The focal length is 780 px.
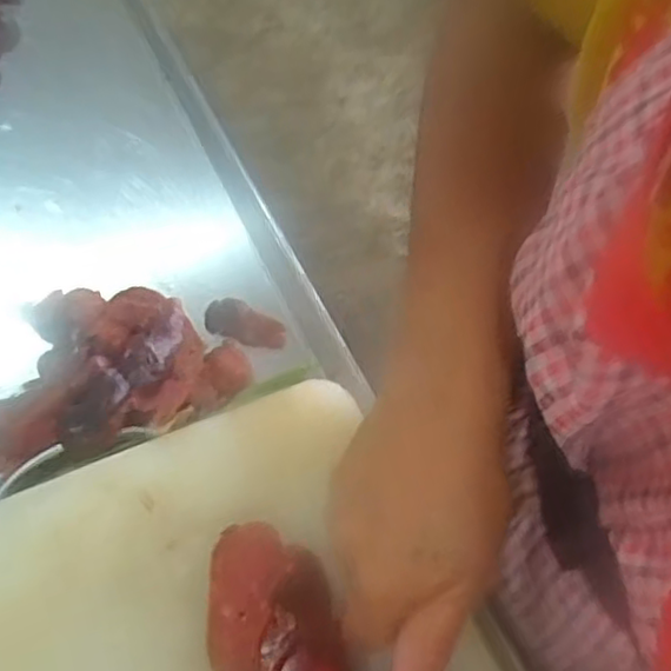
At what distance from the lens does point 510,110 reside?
0.343m

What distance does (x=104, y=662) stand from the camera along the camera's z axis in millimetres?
353

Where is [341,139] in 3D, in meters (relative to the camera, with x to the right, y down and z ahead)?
(0.017, -0.513, 2.049)

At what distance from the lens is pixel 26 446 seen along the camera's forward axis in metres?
0.427

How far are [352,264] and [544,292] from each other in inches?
57.16

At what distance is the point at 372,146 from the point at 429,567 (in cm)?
178.0

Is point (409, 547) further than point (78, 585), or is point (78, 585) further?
point (78, 585)

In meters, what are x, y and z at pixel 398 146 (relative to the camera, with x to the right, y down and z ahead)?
(0.158, -0.473, 1.957)

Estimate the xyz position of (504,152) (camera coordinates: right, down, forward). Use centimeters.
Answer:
(7.3, -7.9, 33.8)

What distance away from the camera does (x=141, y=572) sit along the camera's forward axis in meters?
0.376

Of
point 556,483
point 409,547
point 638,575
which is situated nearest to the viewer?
point 638,575

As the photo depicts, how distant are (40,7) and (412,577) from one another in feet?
2.192

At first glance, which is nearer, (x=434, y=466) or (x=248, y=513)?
(x=434, y=466)

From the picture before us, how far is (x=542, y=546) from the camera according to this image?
0.338 metres

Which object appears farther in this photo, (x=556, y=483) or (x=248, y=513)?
(x=248, y=513)

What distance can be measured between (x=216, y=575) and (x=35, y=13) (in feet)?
1.963

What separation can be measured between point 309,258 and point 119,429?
1299 millimetres

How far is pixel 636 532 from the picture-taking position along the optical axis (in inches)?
10.53

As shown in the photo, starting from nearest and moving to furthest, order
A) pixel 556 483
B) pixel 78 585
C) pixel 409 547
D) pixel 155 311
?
1. pixel 409 547
2. pixel 556 483
3. pixel 78 585
4. pixel 155 311

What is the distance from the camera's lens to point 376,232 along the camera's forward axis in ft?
5.784

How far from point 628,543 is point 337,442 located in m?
0.174

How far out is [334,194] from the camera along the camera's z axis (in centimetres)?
187.9

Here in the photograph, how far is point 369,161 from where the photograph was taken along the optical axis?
6.356 feet
